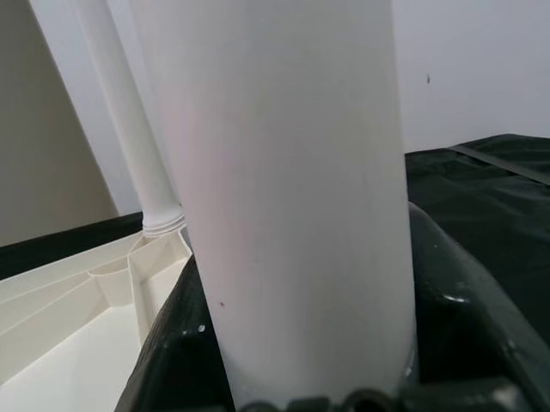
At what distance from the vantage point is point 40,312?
0.246 meters

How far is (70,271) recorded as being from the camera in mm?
283

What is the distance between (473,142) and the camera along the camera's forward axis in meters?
0.514

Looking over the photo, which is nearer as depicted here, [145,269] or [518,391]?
[518,391]

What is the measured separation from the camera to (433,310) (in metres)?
0.057

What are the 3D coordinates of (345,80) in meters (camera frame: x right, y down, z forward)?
(0.011, -0.020, 0.055)

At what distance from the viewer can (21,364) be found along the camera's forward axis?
0.212 m

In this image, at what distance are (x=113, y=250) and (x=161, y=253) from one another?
4.1cm

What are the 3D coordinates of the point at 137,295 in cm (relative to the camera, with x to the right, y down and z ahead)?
(-9.7, 6.5, 24.3)

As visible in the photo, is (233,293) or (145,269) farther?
(145,269)

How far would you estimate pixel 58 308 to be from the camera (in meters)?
0.249

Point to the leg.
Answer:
(276, 196)

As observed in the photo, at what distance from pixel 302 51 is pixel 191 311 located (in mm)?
47

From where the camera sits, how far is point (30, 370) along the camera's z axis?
208mm

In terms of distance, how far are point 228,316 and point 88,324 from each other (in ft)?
0.781

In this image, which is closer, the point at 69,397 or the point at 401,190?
the point at 401,190

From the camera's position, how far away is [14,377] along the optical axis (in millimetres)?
203

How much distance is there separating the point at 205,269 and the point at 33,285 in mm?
280
